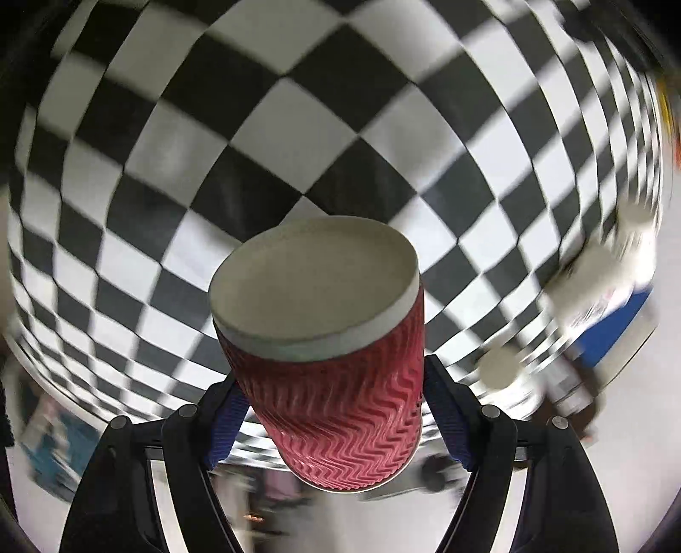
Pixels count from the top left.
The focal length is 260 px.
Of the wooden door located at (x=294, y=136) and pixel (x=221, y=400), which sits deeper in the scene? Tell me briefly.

I can't see the wooden door here.

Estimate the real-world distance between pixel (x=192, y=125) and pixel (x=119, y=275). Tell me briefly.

That's roughly 11.5 cm.

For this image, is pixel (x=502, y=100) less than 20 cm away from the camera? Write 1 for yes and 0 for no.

1

